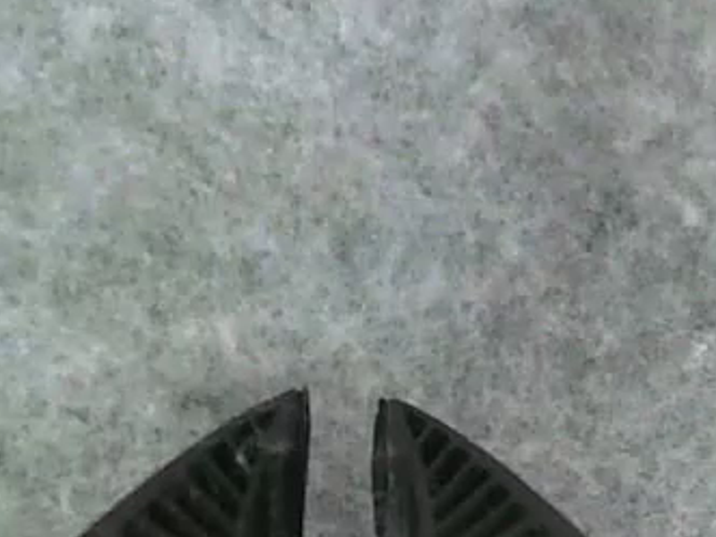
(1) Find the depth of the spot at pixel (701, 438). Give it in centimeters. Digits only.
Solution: 14.6
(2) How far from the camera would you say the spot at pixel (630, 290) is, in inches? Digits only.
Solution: 5.7
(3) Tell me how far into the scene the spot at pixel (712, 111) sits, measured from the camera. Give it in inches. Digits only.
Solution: 5.8
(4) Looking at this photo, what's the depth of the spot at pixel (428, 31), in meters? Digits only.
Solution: 0.138
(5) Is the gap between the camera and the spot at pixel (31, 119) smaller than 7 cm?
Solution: Nope
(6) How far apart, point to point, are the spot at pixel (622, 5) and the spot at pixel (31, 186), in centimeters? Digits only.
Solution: 8.8
